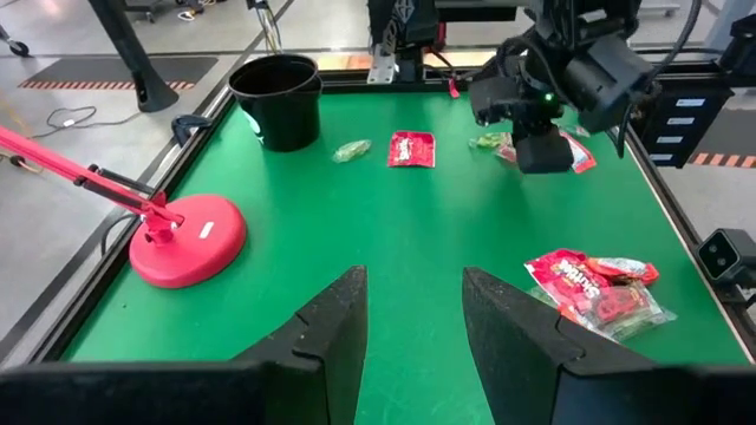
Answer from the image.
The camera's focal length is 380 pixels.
is the red packet near [414, 145] thinner than 0.12 m across
True or false? -> true
How far away from the viewer does the red packet near [414, 145] sit? A rough figure will do. Use a full sentence. -> The depth of the red packet near [414, 145] is 0.63 m.
